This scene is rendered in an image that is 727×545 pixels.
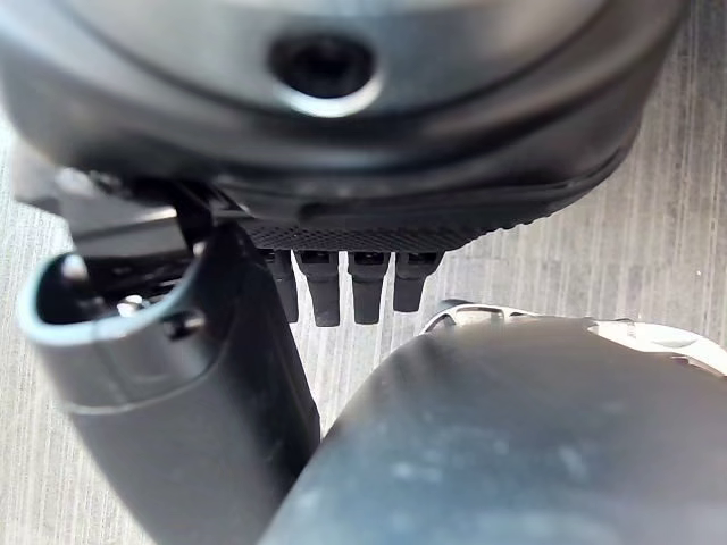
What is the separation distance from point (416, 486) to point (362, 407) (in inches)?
1.08

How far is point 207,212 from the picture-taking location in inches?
2.49

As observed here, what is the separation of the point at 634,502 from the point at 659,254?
2.203 feet

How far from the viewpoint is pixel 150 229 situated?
0.182ft

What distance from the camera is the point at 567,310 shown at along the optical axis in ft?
1.92

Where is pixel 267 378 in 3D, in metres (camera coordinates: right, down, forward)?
(-0.017, 0.017, 0.062)

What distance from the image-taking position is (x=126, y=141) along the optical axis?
0.161 ft

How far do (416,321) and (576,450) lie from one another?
55.7 centimetres

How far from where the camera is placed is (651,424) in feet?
0.25

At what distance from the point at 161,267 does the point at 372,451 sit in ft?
0.17

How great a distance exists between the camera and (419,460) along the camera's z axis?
63 mm

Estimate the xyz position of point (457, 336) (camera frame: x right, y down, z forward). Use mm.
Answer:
(35, 19, 125)

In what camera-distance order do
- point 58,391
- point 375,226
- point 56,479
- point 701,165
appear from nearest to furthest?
1. point 58,391
2. point 375,226
3. point 701,165
4. point 56,479

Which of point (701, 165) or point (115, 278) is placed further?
point (701, 165)

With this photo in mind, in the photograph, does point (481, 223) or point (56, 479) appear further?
point (56, 479)

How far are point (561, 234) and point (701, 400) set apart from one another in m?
0.57

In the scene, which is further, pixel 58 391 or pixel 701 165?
pixel 701 165

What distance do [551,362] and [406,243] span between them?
56mm

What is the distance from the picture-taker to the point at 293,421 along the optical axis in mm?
67

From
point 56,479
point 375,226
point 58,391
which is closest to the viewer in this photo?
point 58,391

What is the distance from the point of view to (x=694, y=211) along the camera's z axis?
0.54 metres

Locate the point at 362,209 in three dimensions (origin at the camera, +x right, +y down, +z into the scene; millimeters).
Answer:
(0, -14, 65)

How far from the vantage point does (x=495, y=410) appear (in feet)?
0.25
